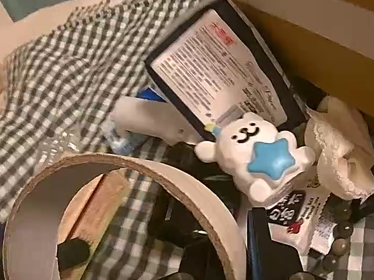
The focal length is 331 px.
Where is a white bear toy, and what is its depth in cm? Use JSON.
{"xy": [259, 157], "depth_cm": 19.9}
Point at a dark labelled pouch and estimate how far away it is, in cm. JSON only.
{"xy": [222, 61], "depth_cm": 24.7}
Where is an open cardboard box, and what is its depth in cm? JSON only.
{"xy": [372, 24], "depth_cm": 15.7}
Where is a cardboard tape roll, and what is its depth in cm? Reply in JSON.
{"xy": [126, 253], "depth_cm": 25.0}
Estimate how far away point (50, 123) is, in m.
0.40
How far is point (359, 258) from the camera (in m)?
0.20
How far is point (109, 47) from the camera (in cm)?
48.6
